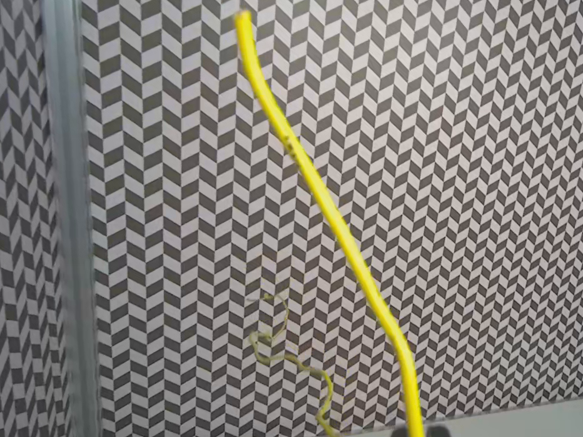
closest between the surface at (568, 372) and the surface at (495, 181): the surface at (495, 181)
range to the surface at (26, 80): 59.0 cm
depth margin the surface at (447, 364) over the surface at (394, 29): 21.4 cm
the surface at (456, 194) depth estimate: 74.9 cm
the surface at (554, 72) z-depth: 68.5 cm
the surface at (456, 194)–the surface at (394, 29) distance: 29.9 cm
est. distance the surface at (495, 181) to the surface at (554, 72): 22.3 cm
